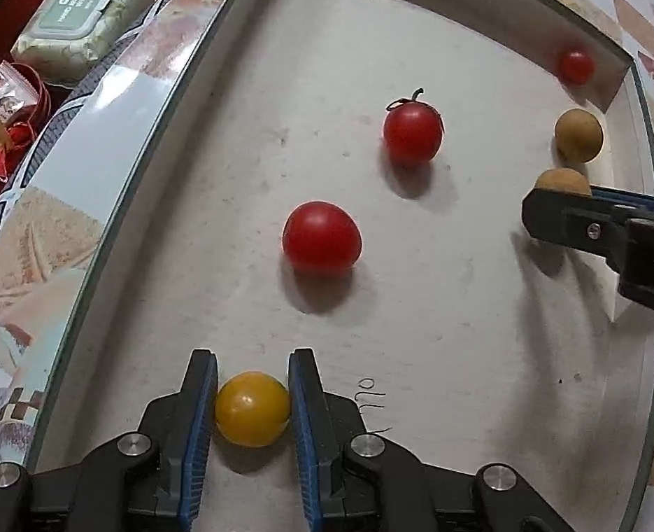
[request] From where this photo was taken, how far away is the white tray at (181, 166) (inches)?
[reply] 5.5 inches
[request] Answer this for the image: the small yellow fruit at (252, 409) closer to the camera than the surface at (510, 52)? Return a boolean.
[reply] true
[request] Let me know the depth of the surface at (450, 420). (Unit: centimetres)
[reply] 14.1 centimetres
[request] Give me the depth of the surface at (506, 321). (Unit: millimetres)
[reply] 155 millimetres
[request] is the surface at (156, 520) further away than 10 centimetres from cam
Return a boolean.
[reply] false
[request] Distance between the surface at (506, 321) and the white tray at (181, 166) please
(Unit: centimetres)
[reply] 13.2 centimetres
